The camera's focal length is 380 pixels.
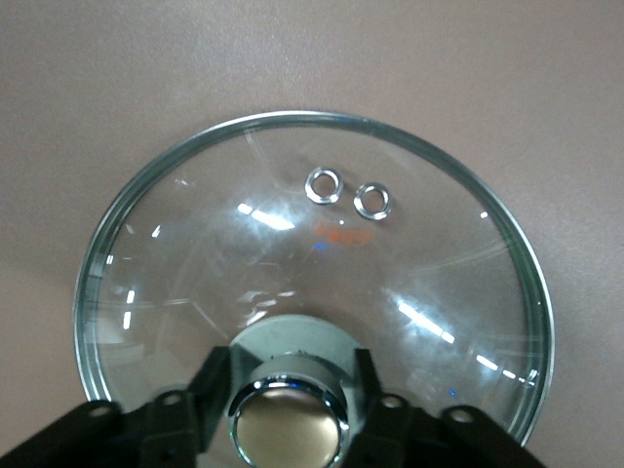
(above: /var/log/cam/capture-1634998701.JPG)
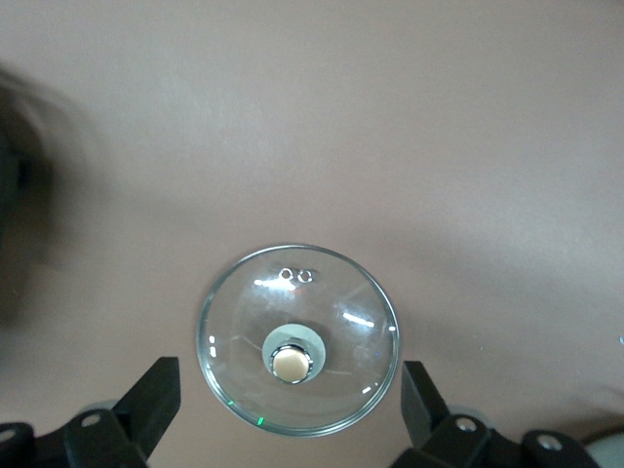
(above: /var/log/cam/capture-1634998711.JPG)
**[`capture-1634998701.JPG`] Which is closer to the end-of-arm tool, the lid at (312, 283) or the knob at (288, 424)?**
The knob is the nearer one.

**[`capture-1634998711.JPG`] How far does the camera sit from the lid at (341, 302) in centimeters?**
44.5 cm or so.

